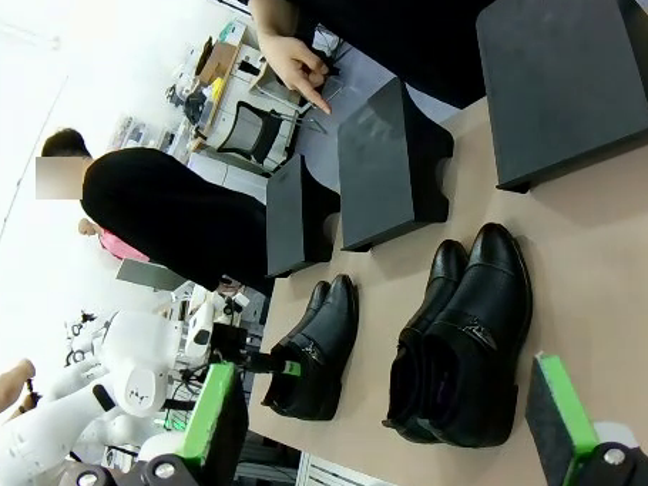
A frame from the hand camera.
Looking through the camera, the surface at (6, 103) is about 4.17 m away.
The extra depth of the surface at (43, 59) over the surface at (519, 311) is 3.86 m.
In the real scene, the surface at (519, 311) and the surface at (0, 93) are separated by 5.11 m, point to point.
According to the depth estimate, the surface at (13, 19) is 4.00 m from the camera.
